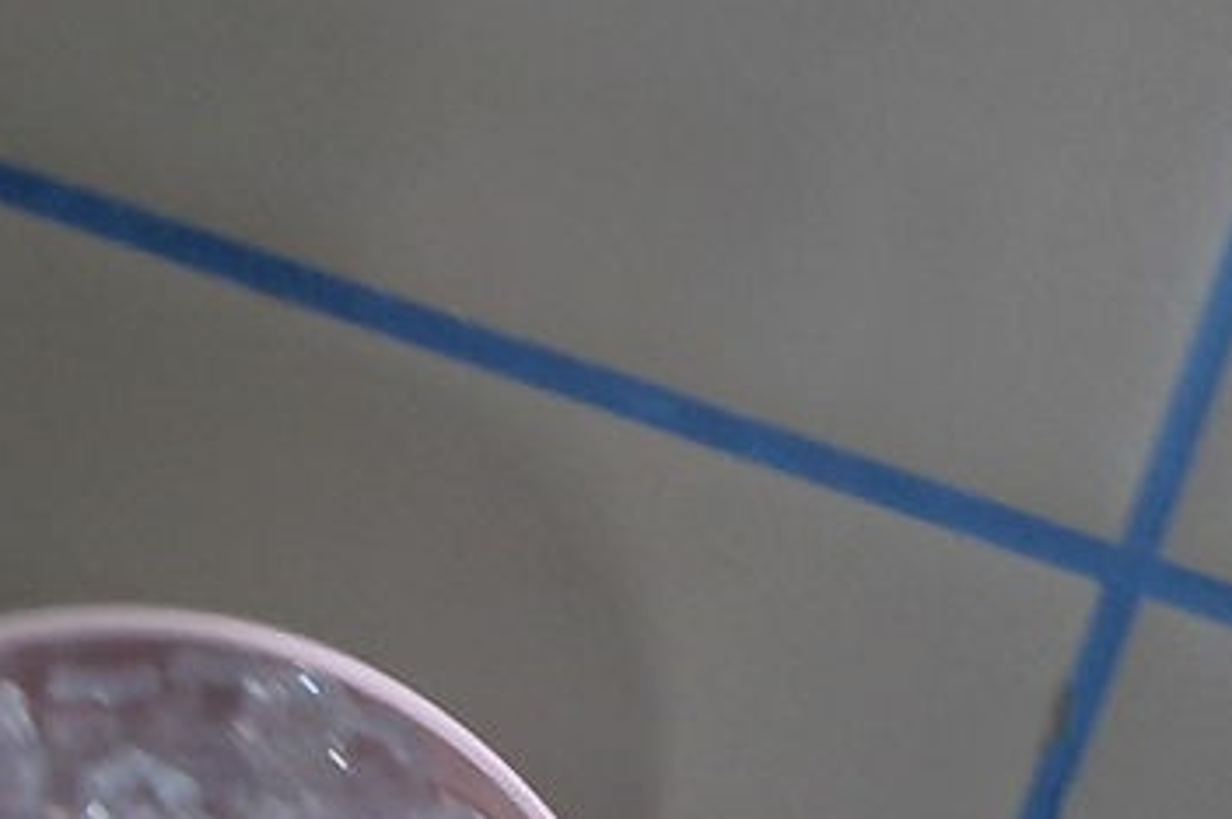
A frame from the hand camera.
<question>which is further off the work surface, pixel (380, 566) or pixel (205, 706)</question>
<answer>Pixel (205, 706)</answer>
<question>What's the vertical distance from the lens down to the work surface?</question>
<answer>38.0 centimeters</answer>
